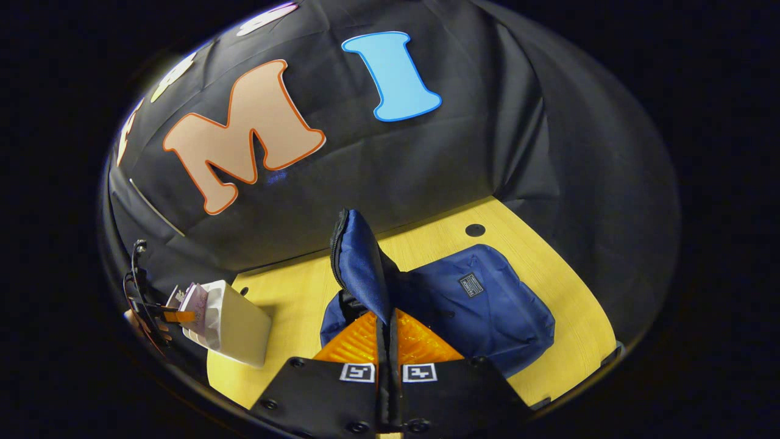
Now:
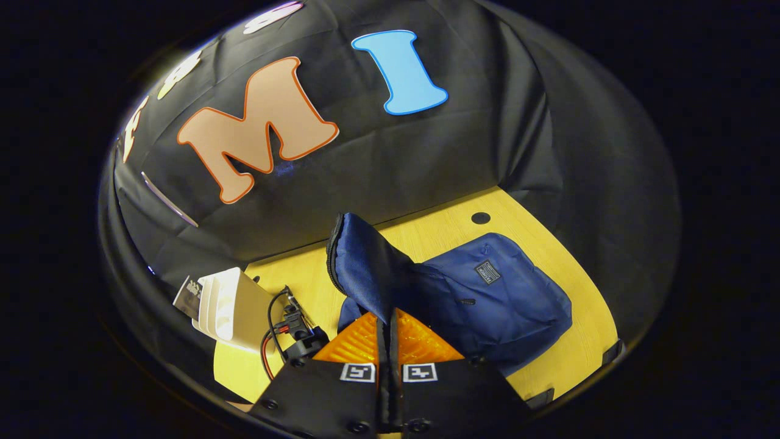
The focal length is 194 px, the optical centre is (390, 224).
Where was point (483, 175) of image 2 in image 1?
[477, 185]
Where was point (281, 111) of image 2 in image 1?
[265, 117]
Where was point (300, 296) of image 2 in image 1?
[286, 309]
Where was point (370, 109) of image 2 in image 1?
[359, 115]
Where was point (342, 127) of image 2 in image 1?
[329, 134]
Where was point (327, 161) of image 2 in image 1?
[313, 171]
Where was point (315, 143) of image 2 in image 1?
[300, 152]
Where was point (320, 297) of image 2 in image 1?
[305, 311]
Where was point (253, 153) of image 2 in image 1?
[237, 162]
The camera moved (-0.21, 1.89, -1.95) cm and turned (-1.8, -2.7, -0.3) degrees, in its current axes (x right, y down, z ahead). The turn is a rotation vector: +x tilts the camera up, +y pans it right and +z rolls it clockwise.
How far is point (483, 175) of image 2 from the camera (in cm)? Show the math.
Same point in image 1: (477, 185)
Lens distortion: too large to triangulate
Depth ~ 47.9 cm
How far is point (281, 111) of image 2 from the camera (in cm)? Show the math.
Same point in image 1: (265, 117)
Lens distortion: too large to triangulate
Depth ~ 27.2 cm
